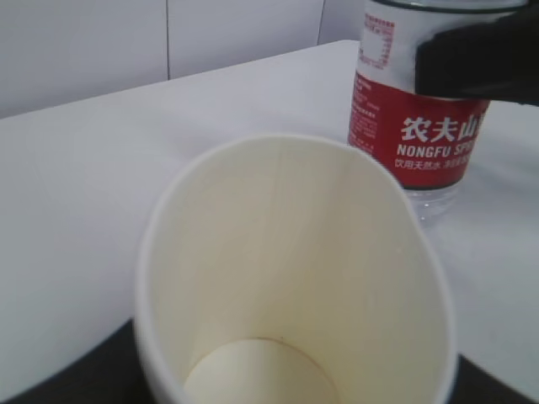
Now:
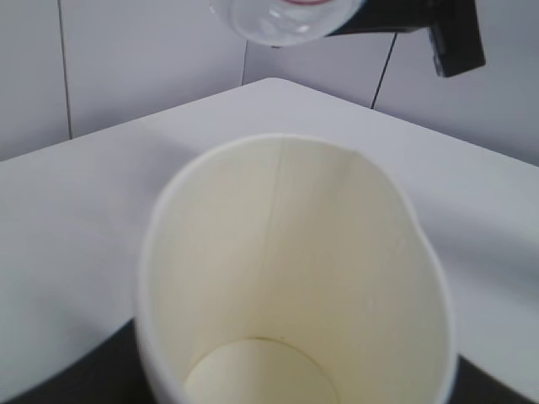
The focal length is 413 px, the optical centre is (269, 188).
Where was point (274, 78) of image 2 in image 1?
[349, 41]
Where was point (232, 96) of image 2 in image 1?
[308, 51]
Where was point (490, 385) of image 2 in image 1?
on the gripper
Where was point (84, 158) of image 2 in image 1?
[182, 91]
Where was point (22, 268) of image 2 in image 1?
[141, 160]
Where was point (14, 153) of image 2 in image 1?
[123, 86]
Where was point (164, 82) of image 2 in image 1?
[247, 34]
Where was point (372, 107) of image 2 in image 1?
hidden
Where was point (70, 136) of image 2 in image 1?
[168, 76]
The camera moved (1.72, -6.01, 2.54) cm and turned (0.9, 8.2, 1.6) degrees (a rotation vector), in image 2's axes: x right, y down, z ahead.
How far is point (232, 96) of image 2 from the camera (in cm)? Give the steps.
Same point in image 1: (308, 51)
Lens distortion: small
Without the rotation = (308, 51) rotated by (-0.9, -8.2, -1.6) degrees = (245, 58)
Parallax in y = 58 - 96 = -38 px
Pixels from centre = 58 - 188 = -130 px
Depth = (focal length * move down - pixels from centre * move ahead) / parallax = (413 * (-6.01) - (-130) * 2.54) / (-38) = (-2482.13 - (-330.2)) / (-38) = -2151.93 / (-38) = 56.6 cm
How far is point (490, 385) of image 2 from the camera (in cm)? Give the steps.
Same point in image 1: it moves with the camera, so can't triangulate
Depth by eye: about 7.1 cm
